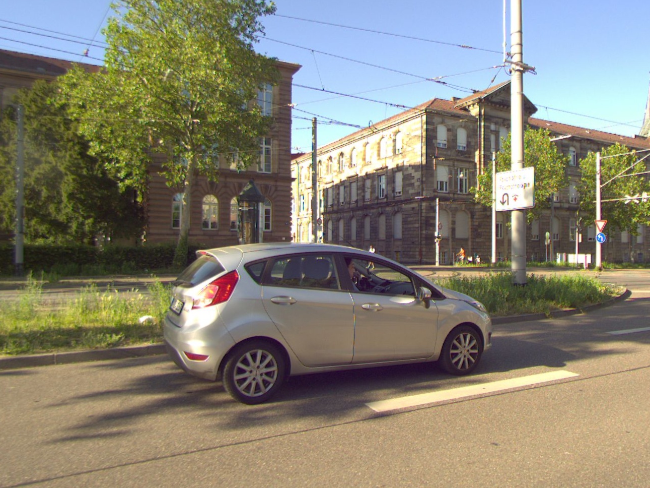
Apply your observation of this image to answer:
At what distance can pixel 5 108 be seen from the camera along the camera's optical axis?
4171cm

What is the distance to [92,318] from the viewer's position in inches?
312

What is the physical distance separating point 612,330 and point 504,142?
4080 cm

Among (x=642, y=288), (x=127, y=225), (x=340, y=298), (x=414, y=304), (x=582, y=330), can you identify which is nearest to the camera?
(x=340, y=298)

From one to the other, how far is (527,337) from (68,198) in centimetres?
3339

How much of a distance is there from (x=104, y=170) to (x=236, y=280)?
33.7 meters

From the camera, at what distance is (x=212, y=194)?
40175 mm

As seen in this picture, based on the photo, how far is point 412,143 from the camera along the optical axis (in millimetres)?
51673

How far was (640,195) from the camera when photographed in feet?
134

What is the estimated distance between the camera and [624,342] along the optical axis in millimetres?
7281

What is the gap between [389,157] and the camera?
55495 mm

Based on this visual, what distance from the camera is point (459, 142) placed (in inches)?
2060

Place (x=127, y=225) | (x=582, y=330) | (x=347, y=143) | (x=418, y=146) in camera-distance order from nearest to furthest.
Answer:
(x=582, y=330) → (x=127, y=225) → (x=418, y=146) → (x=347, y=143)

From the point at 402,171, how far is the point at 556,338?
154 ft

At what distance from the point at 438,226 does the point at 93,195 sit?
29.7 metres

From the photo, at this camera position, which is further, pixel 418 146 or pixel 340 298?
pixel 418 146

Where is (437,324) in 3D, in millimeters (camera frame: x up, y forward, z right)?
(-886, 5589, 1293)

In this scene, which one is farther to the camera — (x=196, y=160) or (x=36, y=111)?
(x=36, y=111)

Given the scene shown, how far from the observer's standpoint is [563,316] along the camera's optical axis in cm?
968

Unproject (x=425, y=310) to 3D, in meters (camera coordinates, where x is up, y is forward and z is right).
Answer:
(-0.71, 5.43, 1.11)

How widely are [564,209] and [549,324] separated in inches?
2223

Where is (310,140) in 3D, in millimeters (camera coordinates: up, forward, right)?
(6964, 35056, -959)
